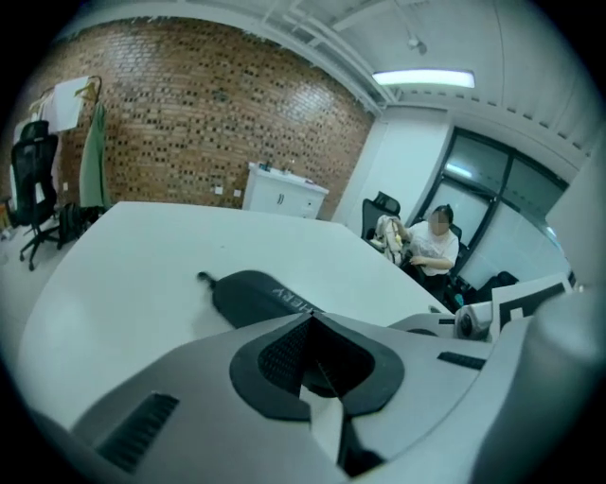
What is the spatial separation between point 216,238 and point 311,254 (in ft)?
0.678

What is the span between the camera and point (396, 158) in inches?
72.14

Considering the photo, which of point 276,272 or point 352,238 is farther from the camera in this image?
point 352,238

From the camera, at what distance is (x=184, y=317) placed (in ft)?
0.396

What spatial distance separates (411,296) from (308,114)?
2282 mm

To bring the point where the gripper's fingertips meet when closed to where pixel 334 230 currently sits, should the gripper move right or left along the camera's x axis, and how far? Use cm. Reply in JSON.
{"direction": "right", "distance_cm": 9.1}

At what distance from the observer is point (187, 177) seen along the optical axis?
1.311 meters

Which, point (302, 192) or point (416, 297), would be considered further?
point (302, 192)

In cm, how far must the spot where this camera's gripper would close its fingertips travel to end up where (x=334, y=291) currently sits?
15.1

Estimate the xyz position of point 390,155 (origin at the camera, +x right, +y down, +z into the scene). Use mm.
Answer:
(1300, -1379, 1896)

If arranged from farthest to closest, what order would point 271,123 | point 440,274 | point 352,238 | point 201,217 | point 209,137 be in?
point 271,123, point 209,137, point 440,274, point 352,238, point 201,217

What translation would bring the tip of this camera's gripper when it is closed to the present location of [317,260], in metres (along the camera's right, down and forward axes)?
(0.012, -0.011, 0.212)

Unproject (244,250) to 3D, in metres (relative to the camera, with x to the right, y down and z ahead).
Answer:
(-0.123, 0.016, 0.262)

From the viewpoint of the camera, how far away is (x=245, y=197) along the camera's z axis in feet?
5.672

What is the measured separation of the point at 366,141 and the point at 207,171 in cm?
260.7

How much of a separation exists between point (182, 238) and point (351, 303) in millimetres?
333

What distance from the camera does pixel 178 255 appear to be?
0.184 meters

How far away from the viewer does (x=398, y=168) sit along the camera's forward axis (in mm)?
1832

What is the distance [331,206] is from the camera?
8.936ft

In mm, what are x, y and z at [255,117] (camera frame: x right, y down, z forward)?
(-635, -1480, 1328)

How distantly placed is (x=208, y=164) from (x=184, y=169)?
29.9cm

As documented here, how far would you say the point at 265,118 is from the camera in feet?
4.558

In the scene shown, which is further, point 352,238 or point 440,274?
point 440,274

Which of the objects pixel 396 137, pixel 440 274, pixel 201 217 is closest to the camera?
pixel 201 217

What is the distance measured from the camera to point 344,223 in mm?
2683

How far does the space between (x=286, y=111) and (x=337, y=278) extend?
211.1 cm

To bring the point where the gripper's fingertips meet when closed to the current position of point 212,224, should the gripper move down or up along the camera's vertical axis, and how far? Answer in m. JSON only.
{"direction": "up", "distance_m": 0.093}
